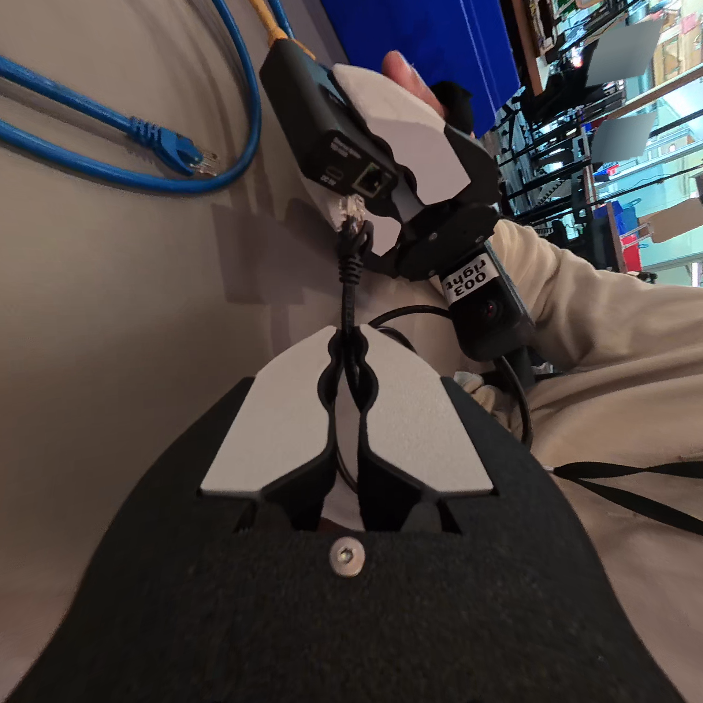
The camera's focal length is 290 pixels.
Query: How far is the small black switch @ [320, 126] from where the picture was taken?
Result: 0.108 meters
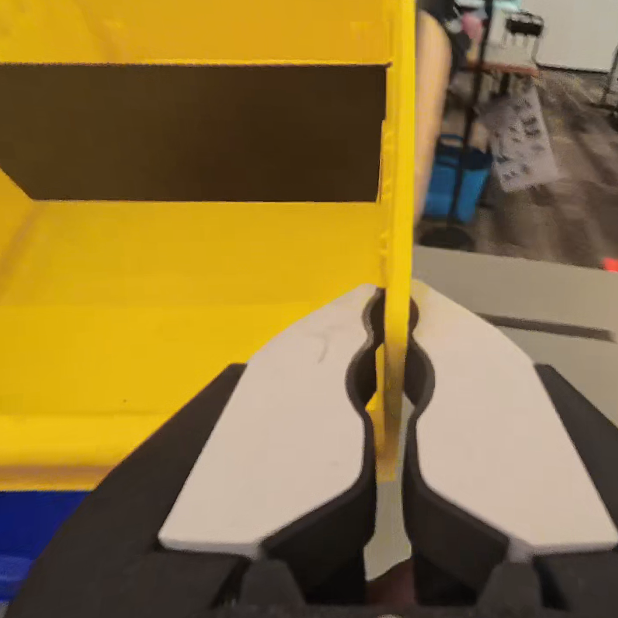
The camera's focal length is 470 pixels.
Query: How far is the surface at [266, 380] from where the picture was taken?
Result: 0.093 meters
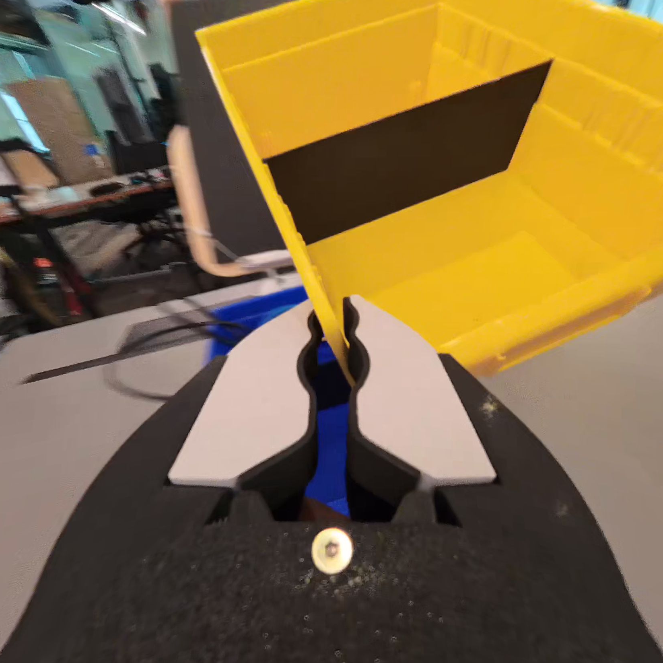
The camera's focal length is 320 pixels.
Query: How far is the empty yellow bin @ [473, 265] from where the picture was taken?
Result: 0.220 meters
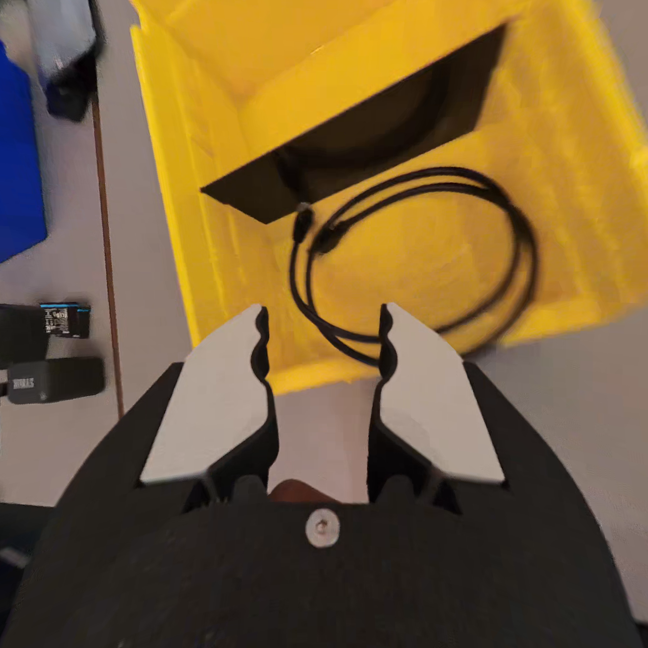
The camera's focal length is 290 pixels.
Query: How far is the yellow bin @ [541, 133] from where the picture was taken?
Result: 0.144 meters
